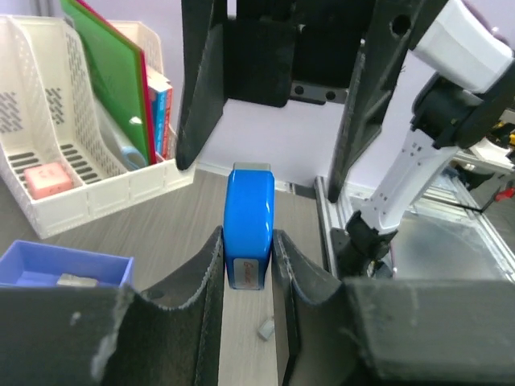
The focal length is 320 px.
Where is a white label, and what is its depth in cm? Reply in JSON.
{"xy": [245, 267], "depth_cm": 13.0}
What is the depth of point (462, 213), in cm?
98.3
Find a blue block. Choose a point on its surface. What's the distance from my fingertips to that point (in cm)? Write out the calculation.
Where the fingertips would meet: at (251, 233), depth ≈ 14.9 cm
Blue block: at (251, 189), depth ≈ 13.5 cm
Ahead = object depth - fingertip depth = 13.5 - 14.9 = -1.4 cm
Right of the fingertips ≈ 0.0 cm
Down from the fingertips ≈ -2.1 cm
Distance = √(ahead² + right² + down²) = √((-1.4)² + 0.0² + (-2.1)²) = 2.5 cm
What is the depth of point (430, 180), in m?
0.508
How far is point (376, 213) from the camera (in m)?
0.567
